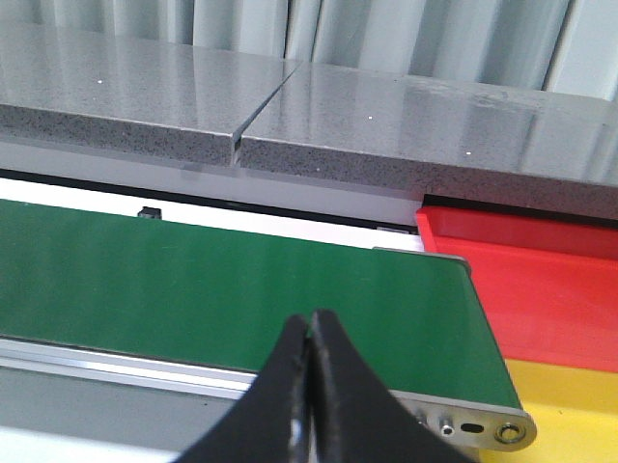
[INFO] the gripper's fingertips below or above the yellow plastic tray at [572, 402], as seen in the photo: Above.
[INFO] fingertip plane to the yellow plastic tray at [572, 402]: 17.9 centimetres.
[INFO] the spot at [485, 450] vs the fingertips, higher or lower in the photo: Lower.
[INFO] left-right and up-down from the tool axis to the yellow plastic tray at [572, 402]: Right 18.6 centimetres, down 17.1 centimetres.
